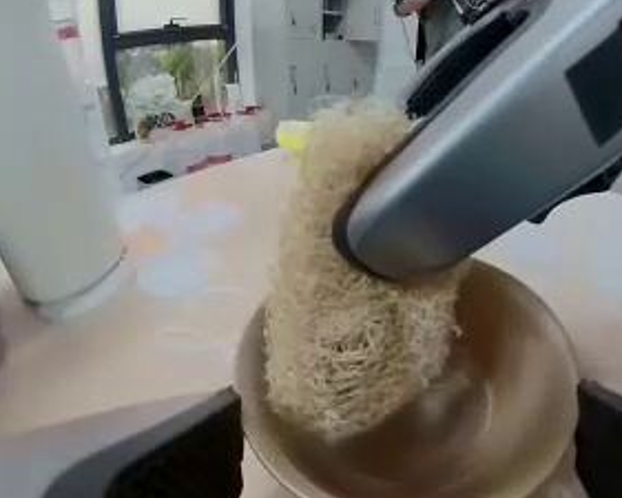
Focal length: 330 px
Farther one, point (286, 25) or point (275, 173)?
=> point (286, 25)
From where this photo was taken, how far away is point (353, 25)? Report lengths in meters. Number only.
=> 2.2
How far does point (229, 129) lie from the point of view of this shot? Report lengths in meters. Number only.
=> 2.3
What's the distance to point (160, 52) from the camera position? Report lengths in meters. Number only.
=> 2.2
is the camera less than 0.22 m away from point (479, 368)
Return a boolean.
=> true
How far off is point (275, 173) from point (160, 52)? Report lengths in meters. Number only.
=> 2.5
